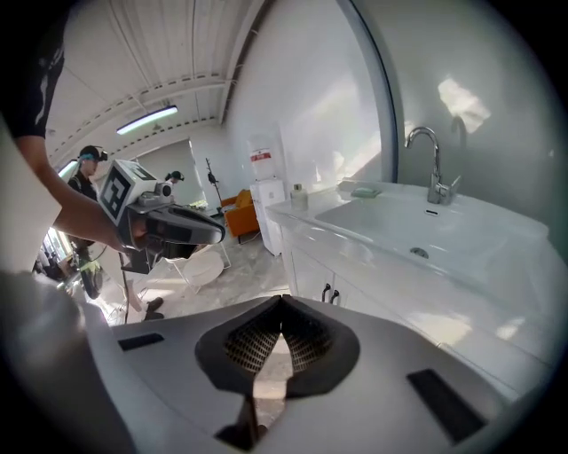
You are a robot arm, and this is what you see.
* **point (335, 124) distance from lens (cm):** 63.1
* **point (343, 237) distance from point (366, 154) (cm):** 58.4
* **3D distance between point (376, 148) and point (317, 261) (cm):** 59.2
